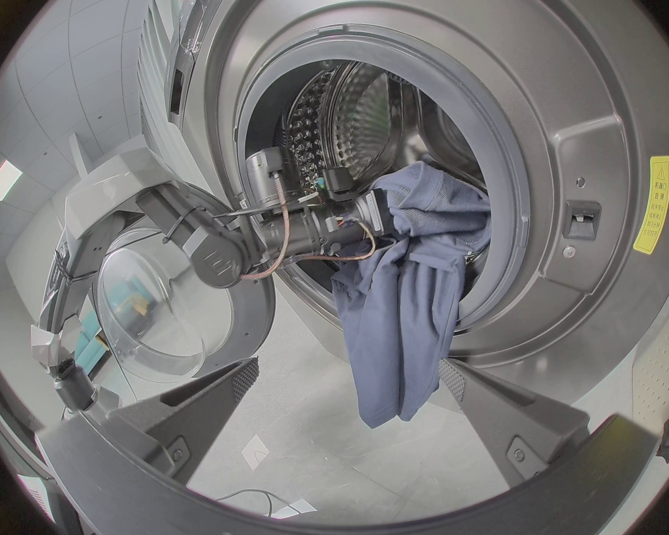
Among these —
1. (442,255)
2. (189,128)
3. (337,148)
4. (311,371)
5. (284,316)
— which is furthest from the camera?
(284,316)

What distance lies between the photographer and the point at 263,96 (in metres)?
0.131

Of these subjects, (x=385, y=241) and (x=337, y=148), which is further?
(x=337, y=148)

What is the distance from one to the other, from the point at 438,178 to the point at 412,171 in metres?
0.029

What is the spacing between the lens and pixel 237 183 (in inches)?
10.96

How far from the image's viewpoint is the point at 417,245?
0.726 ft

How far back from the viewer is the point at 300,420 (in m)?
0.476

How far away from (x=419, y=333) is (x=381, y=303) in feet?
0.170

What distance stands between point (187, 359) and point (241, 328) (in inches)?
6.93

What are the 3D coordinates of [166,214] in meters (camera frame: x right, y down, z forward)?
(-0.172, -0.053, 0.158)

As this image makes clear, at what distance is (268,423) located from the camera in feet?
1.629

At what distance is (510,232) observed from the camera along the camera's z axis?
0.087 m

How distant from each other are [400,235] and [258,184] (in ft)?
0.562

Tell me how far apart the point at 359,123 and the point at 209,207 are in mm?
368

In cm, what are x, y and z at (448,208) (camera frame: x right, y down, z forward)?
(10.9, -5.7, 16.5)

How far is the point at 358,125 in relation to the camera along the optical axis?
390mm

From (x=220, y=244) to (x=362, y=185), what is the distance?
0.408 meters

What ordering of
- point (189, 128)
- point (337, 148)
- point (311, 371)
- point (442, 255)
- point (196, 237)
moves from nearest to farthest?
point (196, 237) → point (442, 255) → point (189, 128) → point (337, 148) → point (311, 371)

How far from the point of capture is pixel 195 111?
0.641ft

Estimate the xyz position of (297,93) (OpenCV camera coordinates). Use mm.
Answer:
(-46, -204, 178)

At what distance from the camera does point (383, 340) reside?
20.7 centimetres

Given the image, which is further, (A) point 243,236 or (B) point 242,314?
(B) point 242,314
